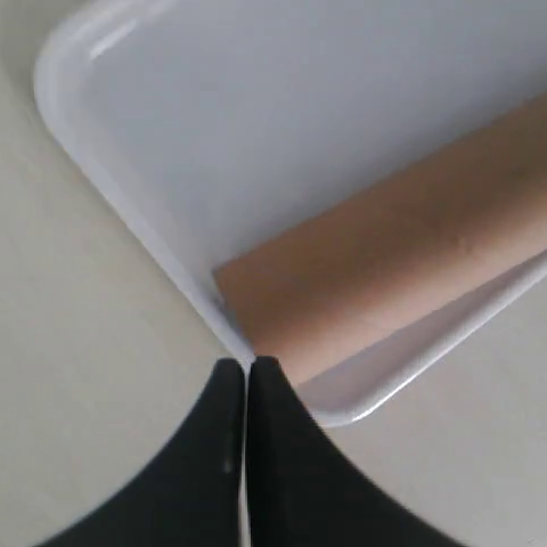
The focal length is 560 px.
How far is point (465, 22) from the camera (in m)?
0.234
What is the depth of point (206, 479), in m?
0.073
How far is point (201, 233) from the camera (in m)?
0.221
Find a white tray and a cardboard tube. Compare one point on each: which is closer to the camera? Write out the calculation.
White tray: at (222, 120), depth ≈ 22.1 cm
Cardboard tube: at (364, 268), depth ≈ 18.4 cm
Comparison: 18.4 < 22.1
Answer: cardboard tube
